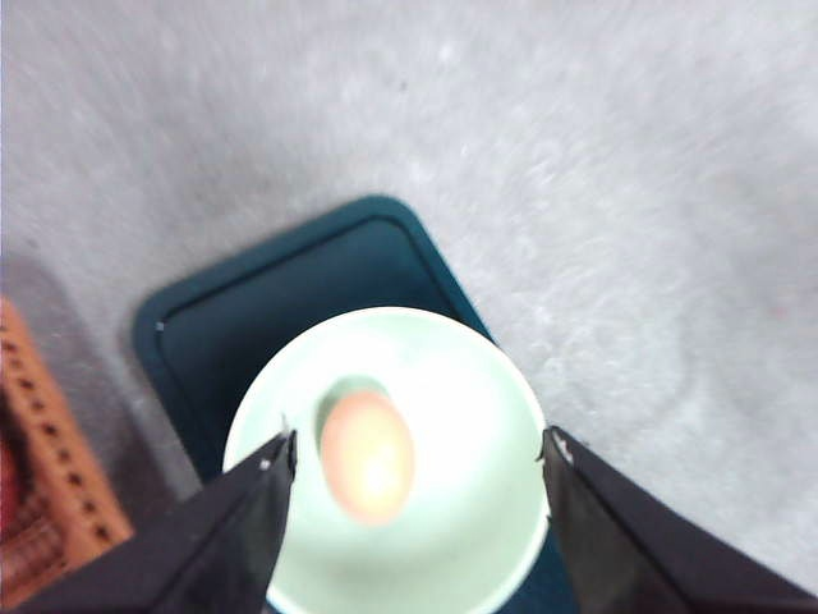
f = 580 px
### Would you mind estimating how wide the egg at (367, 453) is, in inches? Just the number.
1.7

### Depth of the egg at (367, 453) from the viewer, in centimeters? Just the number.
27.4

